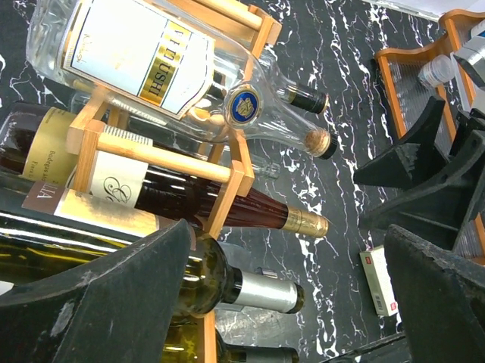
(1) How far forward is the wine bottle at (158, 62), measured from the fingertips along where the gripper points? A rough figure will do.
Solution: Still 5 in.
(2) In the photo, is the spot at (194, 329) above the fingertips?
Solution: No.
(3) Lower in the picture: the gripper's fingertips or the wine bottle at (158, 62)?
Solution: In the picture, the gripper's fingertips appear lower than the wine bottle at (158, 62).
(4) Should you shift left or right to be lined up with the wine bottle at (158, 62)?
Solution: The wine bottle at (158, 62)? left.
